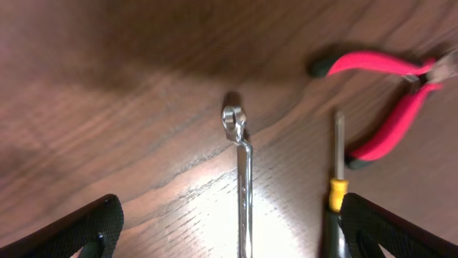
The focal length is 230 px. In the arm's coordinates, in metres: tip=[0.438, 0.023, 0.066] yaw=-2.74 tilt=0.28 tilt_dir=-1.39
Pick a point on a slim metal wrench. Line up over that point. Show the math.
Slim metal wrench: pixel (234, 117)
Where the gripper would land: (220, 159)
Error right in the picture: about 0.008 m
Error up in the picture: about 0.030 m
Picture right, in the arm's axes = (cos(yaw), sin(yaw)) = (cos(-2.74), sin(-2.74)) = (-0.920, -0.391)
Picture up, in the arm's axes = (-sin(yaw), cos(yaw)) = (0.391, -0.920)
Move = error right * picture right + error up * picture up = 0.008 * (-0.920, -0.391) + 0.030 * (0.391, -0.920) = (0.004, -0.031) m
New position = tip + move = (0.438, 0.023) + (0.004, -0.031) = (0.442, -0.008) m
Length of the move = sqrt(0.004^2 + (-0.031)^2) = 0.031 m
Lined up to begin with (within 0.02 m)? 0.031 >= 0.02, so no
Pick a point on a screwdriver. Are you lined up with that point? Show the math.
Screwdriver: pixel (333, 244)
Where the gripper would land: (220, 159)
Error right in the picture: about 0.090 m
Error up in the picture: about -0.071 m
Picture right, in the arm's axes = (cos(yaw), sin(yaw)) = (cos(-2.74), sin(-2.74)) = (-0.920, -0.391)
Picture up, in the arm's axes = (-sin(yaw), cos(yaw)) = (0.391, -0.920)
Move = error right * picture right + error up * picture up = 0.090 * (-0.920, -0.391) + (-0.071) * (0.391, -0.920) = (-0.111, 0.030) m
New position = tip + move = (0.438, 0.023) + (-0.111, 0.030) = (0.327, 0.053) m
Length of the move = sqrt((-0.111)^2 + 0.030^2) = 0.115 m
Lined up (within 0.02 m)? 0.115 >= 0.02, so no
